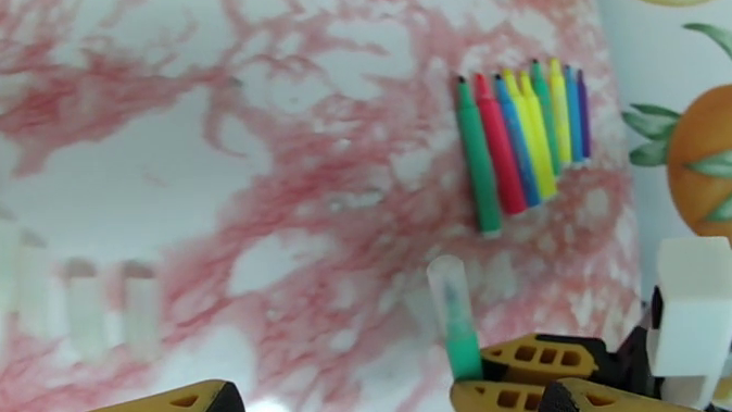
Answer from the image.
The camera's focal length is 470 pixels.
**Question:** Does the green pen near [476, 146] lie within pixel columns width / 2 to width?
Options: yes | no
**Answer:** yes

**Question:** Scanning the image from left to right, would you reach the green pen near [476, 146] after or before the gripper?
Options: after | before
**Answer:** after

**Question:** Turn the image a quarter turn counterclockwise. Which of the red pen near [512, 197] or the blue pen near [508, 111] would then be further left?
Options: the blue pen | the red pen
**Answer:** the blue pen

